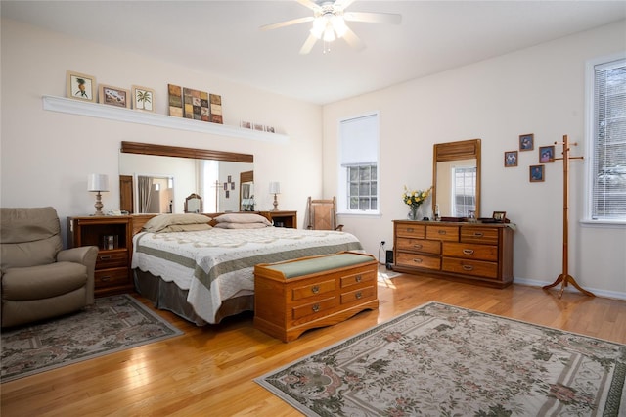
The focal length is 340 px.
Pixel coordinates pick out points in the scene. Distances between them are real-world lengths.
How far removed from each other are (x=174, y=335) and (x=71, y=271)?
114cm

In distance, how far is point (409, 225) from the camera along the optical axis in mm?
4918

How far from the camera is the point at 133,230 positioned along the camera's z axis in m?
4.18

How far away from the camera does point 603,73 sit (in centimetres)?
379

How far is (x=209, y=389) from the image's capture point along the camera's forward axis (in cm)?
190

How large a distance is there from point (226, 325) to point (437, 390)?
5.78ft

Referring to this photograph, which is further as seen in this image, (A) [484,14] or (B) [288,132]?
(B) [288,132]

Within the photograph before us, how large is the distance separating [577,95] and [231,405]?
4634mm

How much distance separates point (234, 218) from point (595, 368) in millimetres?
3919

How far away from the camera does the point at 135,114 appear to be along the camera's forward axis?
172 inches

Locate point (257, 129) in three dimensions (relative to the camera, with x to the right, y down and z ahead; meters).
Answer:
(-0.92, -1.31, 5.68)

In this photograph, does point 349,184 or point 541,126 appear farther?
point 349,184

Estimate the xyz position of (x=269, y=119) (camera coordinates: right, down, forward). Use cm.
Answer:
(-75, -152, 588)

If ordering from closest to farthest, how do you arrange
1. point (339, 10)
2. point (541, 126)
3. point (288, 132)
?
point (339, 10) → point (541, 126) → point (288, 132)

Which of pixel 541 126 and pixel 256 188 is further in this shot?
pixel 256 188

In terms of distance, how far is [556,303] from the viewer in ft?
11.3

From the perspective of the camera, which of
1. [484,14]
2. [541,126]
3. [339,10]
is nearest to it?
[339,10]

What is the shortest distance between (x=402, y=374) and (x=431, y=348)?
1.50 feet

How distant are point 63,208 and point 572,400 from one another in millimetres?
4780

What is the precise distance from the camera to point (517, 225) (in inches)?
171

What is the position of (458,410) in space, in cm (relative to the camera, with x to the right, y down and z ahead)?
(72, 100, 169)

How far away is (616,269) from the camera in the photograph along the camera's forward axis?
365cm

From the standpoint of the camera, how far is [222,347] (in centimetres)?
246
